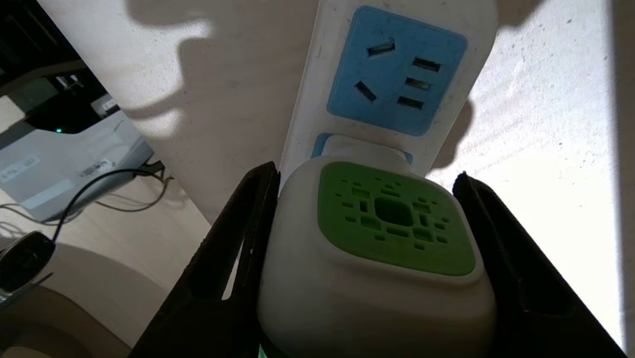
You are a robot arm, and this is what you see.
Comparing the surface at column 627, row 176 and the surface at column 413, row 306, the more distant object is the surface at column 627, row 176.
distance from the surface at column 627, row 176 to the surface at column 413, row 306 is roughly sixteen centimetres
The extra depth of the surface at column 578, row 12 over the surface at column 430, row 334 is seven centimetres.
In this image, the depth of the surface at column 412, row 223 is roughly nine centimetres.
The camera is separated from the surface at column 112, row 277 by one hundred thirty-one centimetres.
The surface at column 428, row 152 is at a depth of fourteen centimetres.
